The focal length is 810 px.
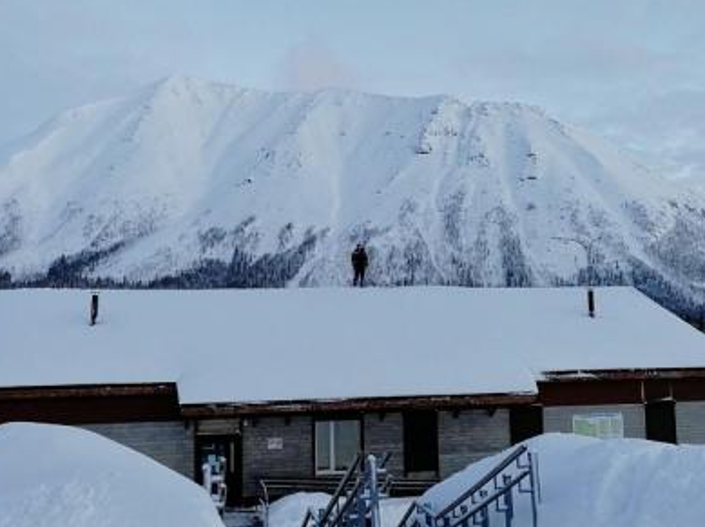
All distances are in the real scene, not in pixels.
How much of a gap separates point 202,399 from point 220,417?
828mm

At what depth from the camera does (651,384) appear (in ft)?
83.1

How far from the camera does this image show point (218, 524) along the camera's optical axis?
8142mm

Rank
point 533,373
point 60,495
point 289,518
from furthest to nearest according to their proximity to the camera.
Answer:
point 533,373
point 289,518
point 60,495

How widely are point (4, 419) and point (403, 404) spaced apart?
10.5 meters

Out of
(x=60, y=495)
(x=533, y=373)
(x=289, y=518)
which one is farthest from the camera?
(x=533, y=373)

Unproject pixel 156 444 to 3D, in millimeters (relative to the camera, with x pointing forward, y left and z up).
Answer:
(21645, 5218, -4824)

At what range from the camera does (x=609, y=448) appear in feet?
32.9

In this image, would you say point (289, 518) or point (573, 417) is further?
point (573, 417)

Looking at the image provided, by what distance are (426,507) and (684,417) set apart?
1595 cm

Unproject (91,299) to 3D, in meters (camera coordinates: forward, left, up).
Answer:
(25.08, 8.15, -1.14)

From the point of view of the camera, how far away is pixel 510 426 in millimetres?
23984

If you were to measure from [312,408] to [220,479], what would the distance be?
3042mm

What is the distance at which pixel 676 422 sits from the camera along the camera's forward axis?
25.4 m

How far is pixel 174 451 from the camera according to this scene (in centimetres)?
2175

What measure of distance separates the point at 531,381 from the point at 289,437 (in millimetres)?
6991

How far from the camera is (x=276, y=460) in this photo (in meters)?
22.3

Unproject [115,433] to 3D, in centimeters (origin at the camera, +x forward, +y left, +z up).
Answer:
(2137, 626, -449)

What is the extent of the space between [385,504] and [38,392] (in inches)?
372

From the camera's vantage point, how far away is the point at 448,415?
2349 cm

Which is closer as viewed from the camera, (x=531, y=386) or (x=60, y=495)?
(x=60, y=495)

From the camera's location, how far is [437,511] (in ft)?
39.6

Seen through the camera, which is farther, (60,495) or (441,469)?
(441,469)
